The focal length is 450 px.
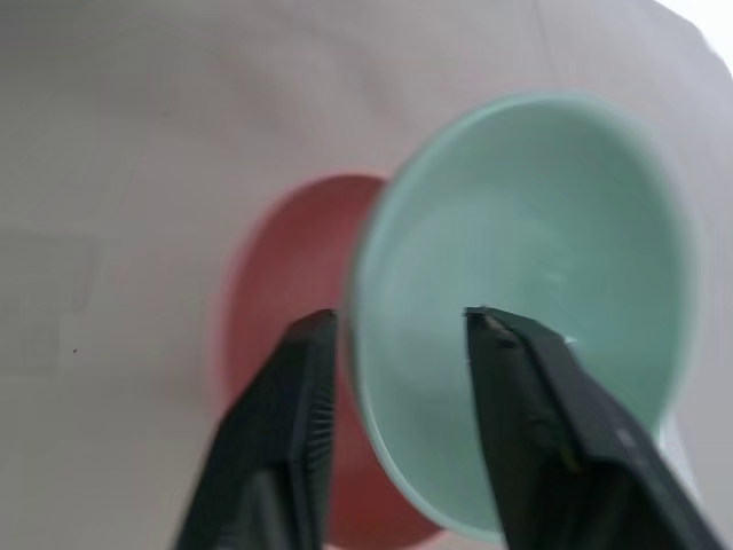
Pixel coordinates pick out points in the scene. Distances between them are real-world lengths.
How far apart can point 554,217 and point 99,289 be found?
0.585 ft

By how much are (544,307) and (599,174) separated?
45mm

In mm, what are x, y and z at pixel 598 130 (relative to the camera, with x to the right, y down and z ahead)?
(64, -39, 121)

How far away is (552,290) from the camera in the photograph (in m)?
0.15

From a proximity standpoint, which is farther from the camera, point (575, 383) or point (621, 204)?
point (621, 204)

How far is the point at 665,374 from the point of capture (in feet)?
0.47

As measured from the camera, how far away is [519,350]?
2.95 inches

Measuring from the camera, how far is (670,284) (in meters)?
0.14

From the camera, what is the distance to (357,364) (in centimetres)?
9.2

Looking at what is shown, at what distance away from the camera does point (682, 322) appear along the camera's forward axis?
14.9 centimetres

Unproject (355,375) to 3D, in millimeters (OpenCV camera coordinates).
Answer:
(-1, 21, 92)

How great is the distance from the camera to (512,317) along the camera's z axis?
8.6 cm

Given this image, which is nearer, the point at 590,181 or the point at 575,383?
the point at 575,383

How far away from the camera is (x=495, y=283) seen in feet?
0.46

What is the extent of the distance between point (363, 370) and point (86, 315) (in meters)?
0.14

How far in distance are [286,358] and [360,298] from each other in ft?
0.08

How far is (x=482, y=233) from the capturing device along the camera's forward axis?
0.441 feet

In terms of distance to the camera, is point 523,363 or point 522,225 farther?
point 522,225

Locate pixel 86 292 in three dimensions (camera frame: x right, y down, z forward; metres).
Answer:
(-0.114, 0.008, 0.186)
